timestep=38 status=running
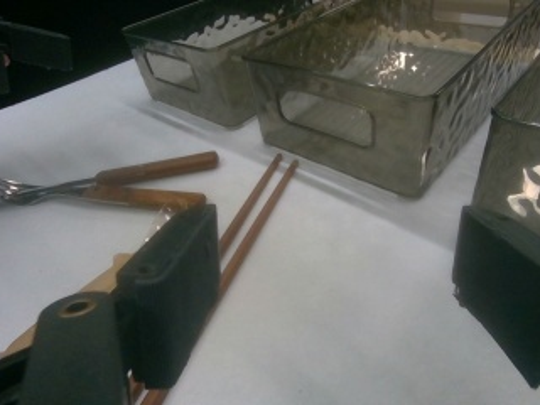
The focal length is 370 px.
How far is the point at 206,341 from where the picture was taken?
Approximately 0.193 metres.

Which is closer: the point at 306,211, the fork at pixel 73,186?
The point at 306,211.

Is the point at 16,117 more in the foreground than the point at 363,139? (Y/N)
N.

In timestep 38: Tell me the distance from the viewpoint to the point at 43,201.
Approximately 0.313 metres.

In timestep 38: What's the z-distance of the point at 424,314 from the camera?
Approximately 0.181 metres.

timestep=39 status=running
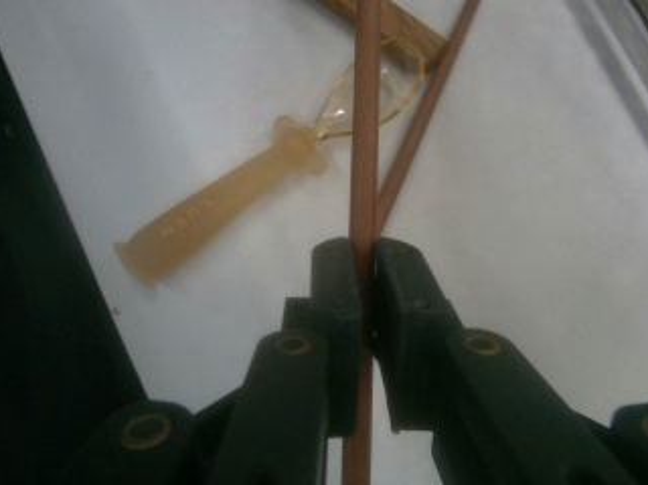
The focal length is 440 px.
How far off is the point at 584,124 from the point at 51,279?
Approximately 0.232 metres.

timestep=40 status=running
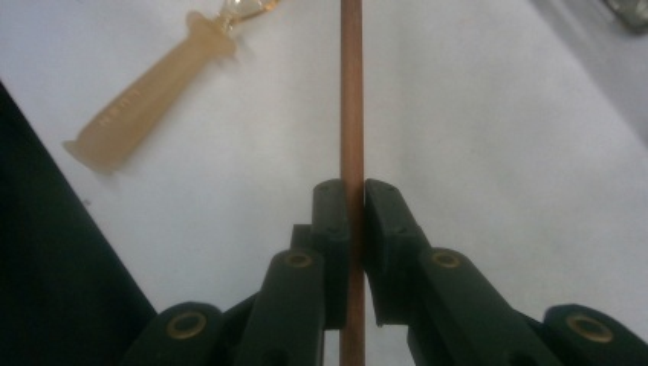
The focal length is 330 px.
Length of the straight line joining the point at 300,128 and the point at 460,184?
Approximately 0.075 metres.

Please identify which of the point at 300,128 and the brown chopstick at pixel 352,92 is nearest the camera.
The brown chopstick at pixel 352,92.

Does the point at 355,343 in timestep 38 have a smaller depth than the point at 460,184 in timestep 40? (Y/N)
N.

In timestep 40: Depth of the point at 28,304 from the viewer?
Approximately 0.163 metres.

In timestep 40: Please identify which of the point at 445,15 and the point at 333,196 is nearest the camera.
The point at 333,196.

